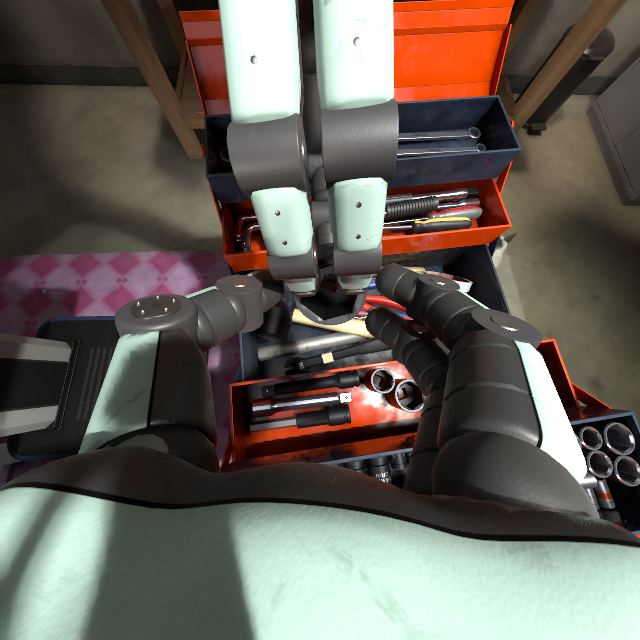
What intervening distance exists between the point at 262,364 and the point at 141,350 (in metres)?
0.354

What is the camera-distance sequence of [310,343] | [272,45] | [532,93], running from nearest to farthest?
[272,45] < [310,343] < [532,93]

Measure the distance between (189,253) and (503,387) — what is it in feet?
4.676

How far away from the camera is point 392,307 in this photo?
0.417 meters

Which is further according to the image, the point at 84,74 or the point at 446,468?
the point at 84,74

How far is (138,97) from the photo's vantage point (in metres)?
1.470

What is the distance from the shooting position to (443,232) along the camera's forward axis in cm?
32.2

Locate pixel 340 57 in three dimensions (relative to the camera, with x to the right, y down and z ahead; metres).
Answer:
(0.006, -0.076, 0.067)

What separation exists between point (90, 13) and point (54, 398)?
191.7 centimetres

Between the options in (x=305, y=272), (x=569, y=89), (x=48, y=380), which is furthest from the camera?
(x=569, y=89)

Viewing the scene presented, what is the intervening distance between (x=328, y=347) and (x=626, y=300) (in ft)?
5.969

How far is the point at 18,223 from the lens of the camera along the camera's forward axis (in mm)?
1236

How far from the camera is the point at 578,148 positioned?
147.8 cm

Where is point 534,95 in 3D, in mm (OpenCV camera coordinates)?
(1007, -1054, 1090)

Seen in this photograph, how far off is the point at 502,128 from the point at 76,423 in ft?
4.321

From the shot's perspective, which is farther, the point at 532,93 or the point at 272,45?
the point at 532,93

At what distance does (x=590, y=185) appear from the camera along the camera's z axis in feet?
4.627

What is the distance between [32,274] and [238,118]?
71.02 inches

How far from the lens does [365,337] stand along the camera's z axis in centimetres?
41.0

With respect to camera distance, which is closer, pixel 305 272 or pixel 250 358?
pixel 305 272

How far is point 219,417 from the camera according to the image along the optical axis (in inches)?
40.84

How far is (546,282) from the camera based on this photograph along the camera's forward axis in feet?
4.087

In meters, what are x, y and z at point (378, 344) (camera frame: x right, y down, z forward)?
(0.094, 0.039, 0.374)
